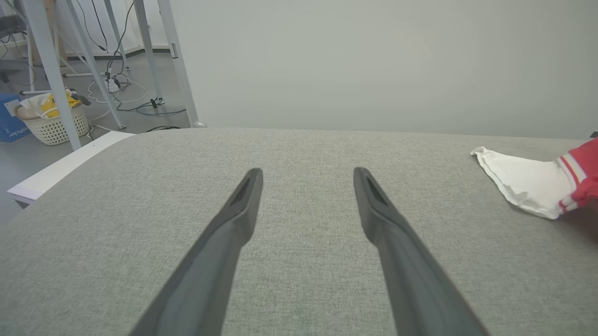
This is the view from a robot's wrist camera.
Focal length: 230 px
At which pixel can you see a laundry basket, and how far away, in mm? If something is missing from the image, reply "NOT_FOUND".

<51, 121>, 953 mm

